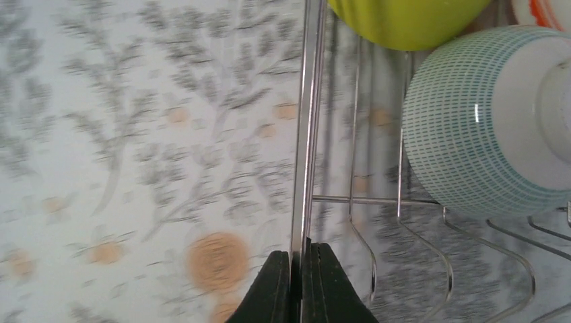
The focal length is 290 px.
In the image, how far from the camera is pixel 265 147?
0.604ft

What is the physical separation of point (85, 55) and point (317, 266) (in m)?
0.18

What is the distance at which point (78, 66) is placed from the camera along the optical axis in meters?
0.17

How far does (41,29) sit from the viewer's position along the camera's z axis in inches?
6.44

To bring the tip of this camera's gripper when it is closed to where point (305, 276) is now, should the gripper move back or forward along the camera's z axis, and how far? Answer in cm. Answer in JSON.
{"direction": "back", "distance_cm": 2.4}

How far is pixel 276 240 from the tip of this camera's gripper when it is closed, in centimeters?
9.4

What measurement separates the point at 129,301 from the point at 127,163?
0.278 feet

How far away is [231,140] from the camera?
0.18 metres

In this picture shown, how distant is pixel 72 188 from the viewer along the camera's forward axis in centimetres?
16.9

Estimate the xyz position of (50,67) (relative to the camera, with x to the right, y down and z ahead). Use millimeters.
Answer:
(-136, -56, 165)

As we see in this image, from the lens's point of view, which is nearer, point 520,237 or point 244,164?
point 244,164

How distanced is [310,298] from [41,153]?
0.18 meters

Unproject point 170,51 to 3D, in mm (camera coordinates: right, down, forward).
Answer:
(-70, -68, 174)

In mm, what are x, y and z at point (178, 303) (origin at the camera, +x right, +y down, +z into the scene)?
(-68, 87, 180)

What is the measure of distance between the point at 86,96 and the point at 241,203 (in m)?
0.11

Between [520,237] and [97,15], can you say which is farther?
[520,237]

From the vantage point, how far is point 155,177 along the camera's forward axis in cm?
17.5

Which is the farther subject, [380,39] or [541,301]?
[541,301]

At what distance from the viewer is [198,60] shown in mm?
176

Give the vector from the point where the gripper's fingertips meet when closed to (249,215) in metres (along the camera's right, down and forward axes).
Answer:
(-0.026, -0.001, 0.089)

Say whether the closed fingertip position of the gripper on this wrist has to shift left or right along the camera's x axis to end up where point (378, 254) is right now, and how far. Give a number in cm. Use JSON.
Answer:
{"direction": "right", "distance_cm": 6.1}

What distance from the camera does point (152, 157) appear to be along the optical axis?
17.5 centimetres

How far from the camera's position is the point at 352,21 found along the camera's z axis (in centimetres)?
16.4

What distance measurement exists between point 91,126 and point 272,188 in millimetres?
114
